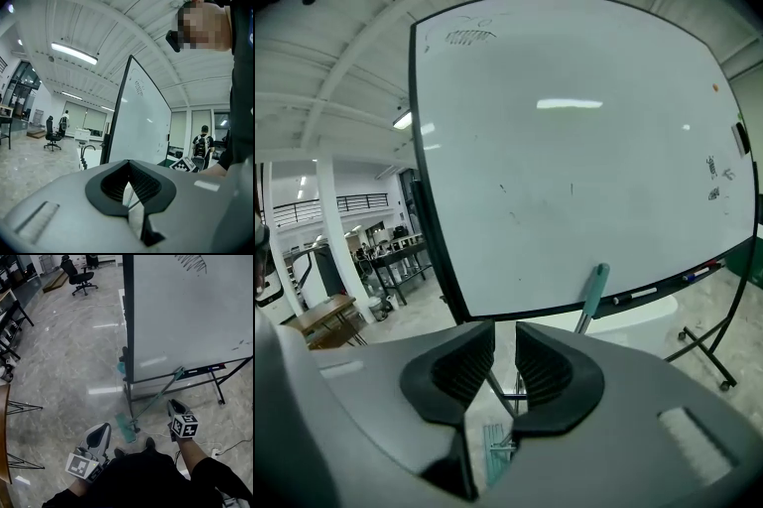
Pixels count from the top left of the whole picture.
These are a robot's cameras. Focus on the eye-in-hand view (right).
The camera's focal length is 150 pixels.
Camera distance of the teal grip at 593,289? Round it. 25 cm
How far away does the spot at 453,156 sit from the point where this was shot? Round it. 23 cm
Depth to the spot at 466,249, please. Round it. 28 cm
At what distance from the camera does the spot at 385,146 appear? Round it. 193 cm
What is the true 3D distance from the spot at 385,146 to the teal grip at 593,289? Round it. 365 cm
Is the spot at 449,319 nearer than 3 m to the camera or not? Yes
